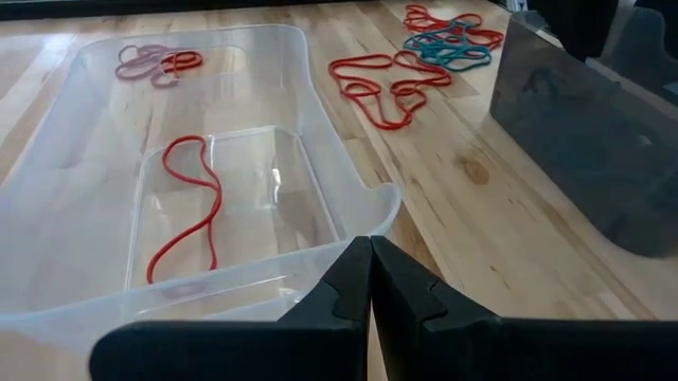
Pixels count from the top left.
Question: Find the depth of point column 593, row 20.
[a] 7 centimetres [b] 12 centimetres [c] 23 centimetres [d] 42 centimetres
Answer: c

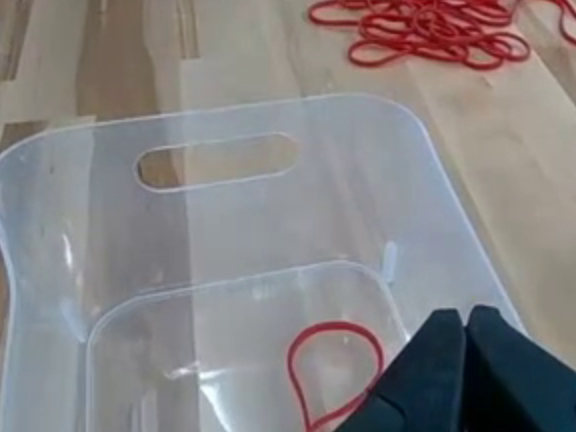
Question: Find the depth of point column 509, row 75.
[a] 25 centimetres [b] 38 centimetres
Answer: b

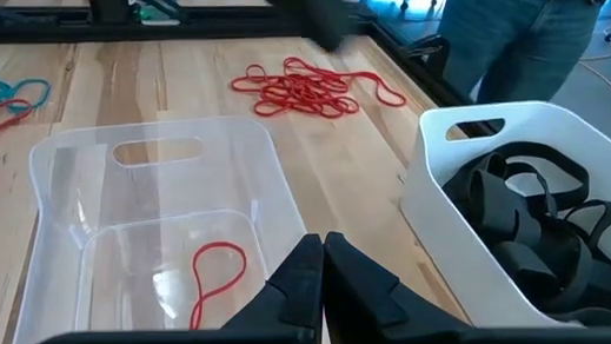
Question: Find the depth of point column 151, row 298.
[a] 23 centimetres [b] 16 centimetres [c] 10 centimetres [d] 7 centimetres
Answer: a

